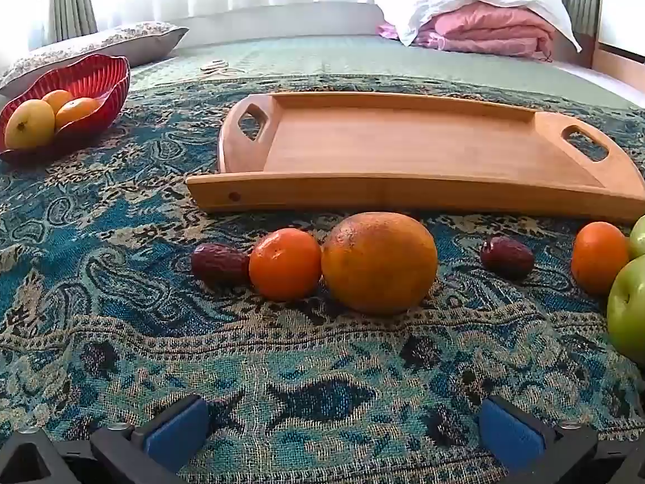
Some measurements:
- Seen from the reverse side of a transparent slide of this photo, which side of the date is the big orange near (379, 262) on: left or right?
= left
- If the big orange near (379, 262) were stacked directly on top of the date, which way would the big orange near (379, 262) have to shift sideways in the image: left or right?
= left
